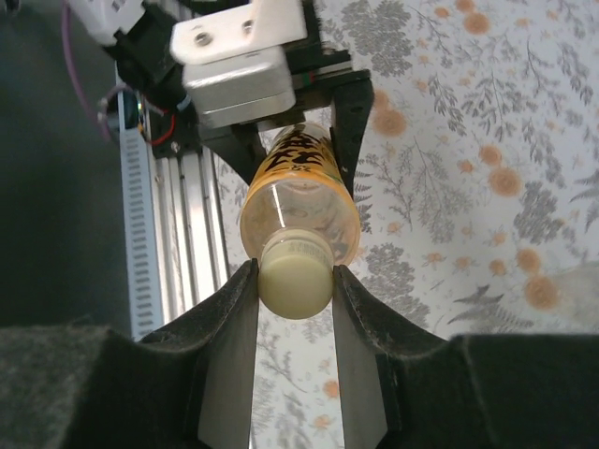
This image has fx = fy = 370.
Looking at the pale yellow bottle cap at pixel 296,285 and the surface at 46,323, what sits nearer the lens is the pale yellow bottle cap at pixel 296,285.
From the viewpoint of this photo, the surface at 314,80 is 19.8 cm away.
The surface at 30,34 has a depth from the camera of 61.1 cm.
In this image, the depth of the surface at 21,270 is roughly 49.3 cm.
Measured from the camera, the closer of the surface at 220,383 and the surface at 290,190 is the surface at 220,383.
